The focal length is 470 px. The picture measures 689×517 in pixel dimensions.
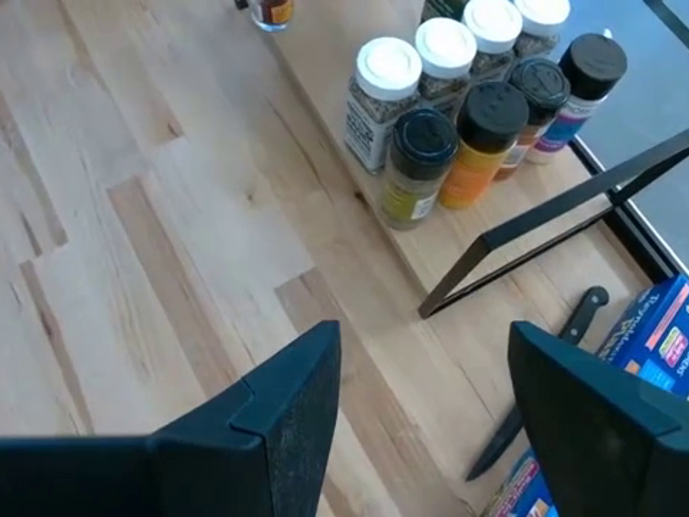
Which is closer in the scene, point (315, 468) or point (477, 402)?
point (315, 468)

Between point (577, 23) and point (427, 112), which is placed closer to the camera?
point (427, 112)

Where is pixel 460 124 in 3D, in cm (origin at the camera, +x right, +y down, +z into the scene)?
(8.0, -9.2, 31.3)

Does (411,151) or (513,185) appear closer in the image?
(411,151)

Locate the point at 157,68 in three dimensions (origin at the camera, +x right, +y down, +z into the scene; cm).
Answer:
(-19.0, -19.4, 49.1)

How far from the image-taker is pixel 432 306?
0.376 meters

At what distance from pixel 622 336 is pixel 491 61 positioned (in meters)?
0.253

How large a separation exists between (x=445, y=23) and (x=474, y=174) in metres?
0.109

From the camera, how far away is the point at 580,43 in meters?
0.320

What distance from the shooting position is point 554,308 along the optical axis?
1.368ft

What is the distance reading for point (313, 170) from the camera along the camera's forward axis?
45.7cm

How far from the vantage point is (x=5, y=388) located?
382 mm

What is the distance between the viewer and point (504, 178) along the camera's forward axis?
40.2 centimetres

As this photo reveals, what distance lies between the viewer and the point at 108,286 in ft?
1.351

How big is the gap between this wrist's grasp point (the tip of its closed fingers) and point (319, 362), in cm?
3.4

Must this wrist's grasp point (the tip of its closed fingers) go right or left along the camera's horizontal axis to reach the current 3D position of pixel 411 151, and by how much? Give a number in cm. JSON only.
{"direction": "right", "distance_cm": 2.3}

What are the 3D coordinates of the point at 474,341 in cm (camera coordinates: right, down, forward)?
(11.6, 7.3, 40.5)

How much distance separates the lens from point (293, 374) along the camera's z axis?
0.256 ft

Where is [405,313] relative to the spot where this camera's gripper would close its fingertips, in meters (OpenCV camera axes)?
(0.035, 0.030, 0.304)

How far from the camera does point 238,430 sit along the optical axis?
60 millimetres

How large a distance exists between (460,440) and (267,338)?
182 millimetres

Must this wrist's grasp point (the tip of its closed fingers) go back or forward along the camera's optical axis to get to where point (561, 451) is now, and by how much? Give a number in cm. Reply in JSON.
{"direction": "back", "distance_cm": 3.0}

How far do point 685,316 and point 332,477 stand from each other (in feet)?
1.039

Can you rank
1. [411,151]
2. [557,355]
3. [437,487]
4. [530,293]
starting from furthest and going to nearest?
1. [530,293]
2. [437,487]
3. [411,151]
4. [557,355]

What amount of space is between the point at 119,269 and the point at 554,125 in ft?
1.264

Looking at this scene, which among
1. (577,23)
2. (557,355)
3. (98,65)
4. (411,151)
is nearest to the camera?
(557,355)

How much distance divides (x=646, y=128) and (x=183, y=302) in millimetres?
1624
